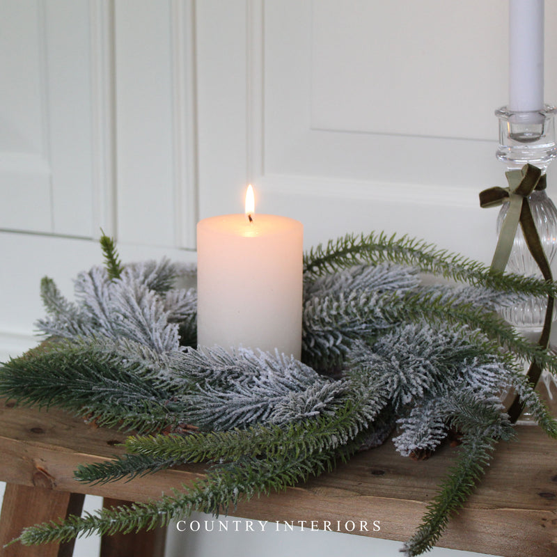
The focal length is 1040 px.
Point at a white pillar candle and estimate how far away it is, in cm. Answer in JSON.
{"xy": [250, 282], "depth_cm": 72.6}
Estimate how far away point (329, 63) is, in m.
0.92
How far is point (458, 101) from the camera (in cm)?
88.7
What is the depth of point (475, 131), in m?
0.89
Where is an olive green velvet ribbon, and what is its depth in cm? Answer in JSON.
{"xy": [532, 239], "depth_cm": 73.2}
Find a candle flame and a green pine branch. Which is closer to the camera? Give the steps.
Candle flame: pixel (250, 202), depth ≈ 75.6 cm
Green pine branch: pixel (195, 498), depth ≈ 62.3 cm
Depths: 62.3 < 75.6
Closer to the camera: green pine branch
